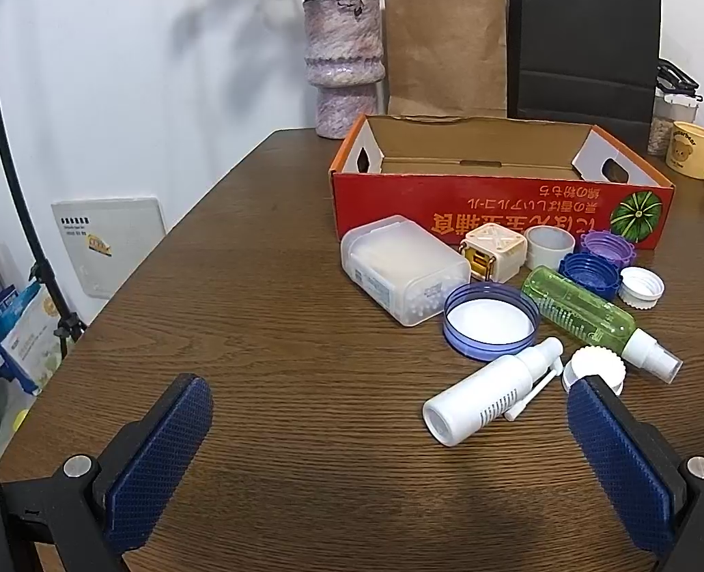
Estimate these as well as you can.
A string stretched from the black bag @ (584, 46) to the green spray bottle @ (593, 316) would measure 512 mm.
A string stretched from pixel (438, 66) to the blue-rimmed lid @ (489, 324) would measure 508 mm.
A string stretched from pixel (523, 24) to the white spray bottle @ (491, 401) would measure 576 mm.
A string stretched from the red cardboard box @ (501, 217) to the white cup @ (550, 248) would measure 54 mm.
A string stretched from the cream cube @ (494, 251) to the brown paper bag @ (446, 50) would measure 460 mm.
